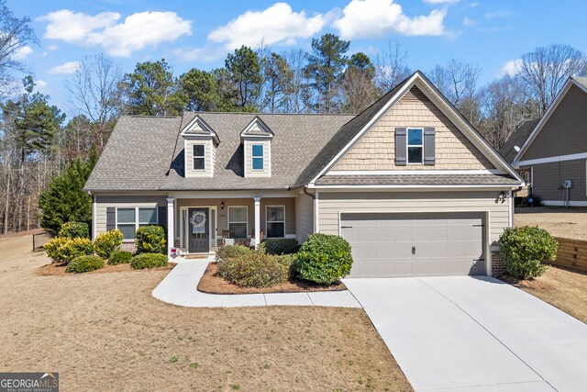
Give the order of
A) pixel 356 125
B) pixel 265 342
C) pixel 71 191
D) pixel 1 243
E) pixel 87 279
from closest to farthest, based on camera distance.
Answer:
pixel 265 342 → pixel 87 279 → pixel 356 125 → pixel 71 191 → pixel 1 243

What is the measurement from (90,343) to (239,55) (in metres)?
33.4

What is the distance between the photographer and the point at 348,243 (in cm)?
1145

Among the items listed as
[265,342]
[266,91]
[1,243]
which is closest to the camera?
[265,342]

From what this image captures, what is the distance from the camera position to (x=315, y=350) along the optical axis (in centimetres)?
665

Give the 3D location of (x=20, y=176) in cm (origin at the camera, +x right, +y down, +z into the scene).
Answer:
(-2837, -200, 3669)

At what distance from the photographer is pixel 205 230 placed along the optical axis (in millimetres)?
16484

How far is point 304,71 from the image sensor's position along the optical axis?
39625mm

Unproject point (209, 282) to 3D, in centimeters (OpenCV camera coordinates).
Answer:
(-261, 269, 1099)

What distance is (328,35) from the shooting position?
3819 cm

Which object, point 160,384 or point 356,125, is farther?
point 356,125

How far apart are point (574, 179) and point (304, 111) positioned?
25734mm

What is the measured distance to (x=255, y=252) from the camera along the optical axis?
487 inches

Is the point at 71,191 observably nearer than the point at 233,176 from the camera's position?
No

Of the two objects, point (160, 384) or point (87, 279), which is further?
point (87, 279)

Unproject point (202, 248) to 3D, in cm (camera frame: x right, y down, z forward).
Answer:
(-424, 243, 1639)

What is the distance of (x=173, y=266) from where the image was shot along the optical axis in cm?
1362

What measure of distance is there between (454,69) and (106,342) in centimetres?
4533

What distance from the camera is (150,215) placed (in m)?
16.2

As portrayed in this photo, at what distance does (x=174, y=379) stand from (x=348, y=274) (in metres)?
6.13

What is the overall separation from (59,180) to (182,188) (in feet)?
35.5

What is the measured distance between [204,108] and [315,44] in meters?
14.3

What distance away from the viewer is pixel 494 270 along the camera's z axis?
1177cm
